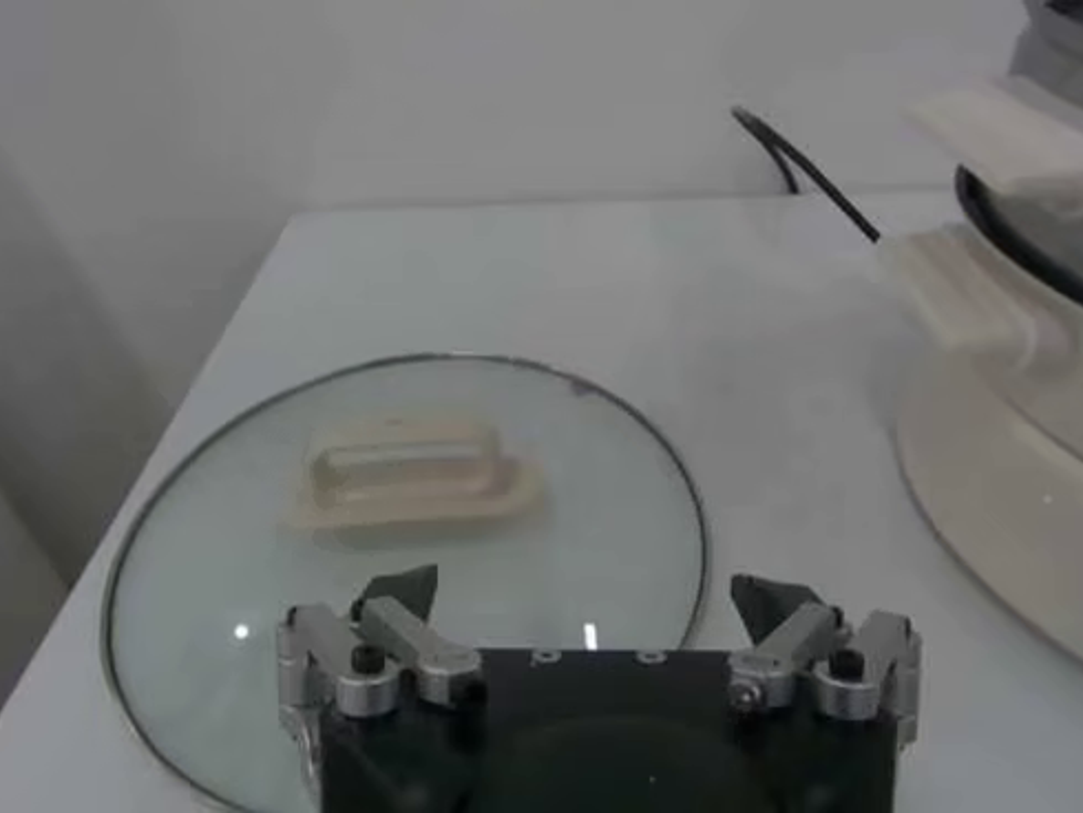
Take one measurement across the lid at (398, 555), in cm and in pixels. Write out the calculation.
Actual span ≈ 28.0 cm
Edges: (112, 683), (663, 438)
Span in the image = sqrt((663 - 112)^2 + (683 - 438)^2) = 603 px
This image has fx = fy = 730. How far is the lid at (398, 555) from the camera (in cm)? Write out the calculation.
Depth = focal length * actual span / span in the image = 730 * 28.0 / 603 = 33.9 cm
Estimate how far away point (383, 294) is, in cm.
52.4
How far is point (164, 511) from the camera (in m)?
0.36
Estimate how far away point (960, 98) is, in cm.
25.6
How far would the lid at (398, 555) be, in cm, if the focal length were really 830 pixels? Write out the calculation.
Depth = focal length * actual span / span in the image = 830 * 28.0 / 603 = 38.5 cm
